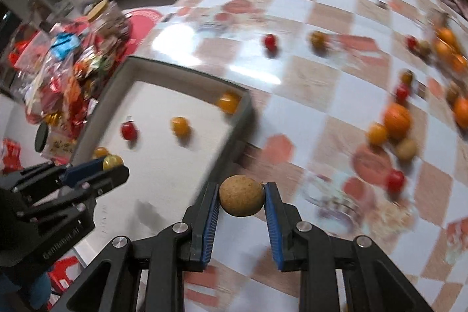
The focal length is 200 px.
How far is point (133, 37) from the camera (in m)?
0.636
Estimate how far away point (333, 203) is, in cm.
17.7
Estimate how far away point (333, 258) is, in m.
0.055
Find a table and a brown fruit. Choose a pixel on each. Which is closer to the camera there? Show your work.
Table: at (311, 77), depth ≈ 22.0 cm
Brown fruit: at (242, 199), depth ≈ 10.8 cm
Depths: 10.8 < 22.0
Closer to the camera: brown fruit
